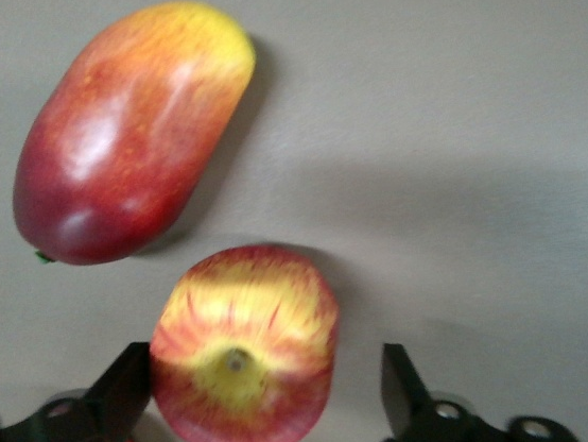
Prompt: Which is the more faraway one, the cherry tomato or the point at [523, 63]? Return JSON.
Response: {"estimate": null}

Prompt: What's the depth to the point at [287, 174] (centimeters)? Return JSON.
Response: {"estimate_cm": 18.7}

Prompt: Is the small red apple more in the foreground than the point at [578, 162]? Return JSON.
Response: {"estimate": true}

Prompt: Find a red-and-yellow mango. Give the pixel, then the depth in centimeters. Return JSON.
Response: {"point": [124, 135], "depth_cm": 14.3}

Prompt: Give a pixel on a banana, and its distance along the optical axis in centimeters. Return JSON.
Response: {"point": null, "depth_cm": null}

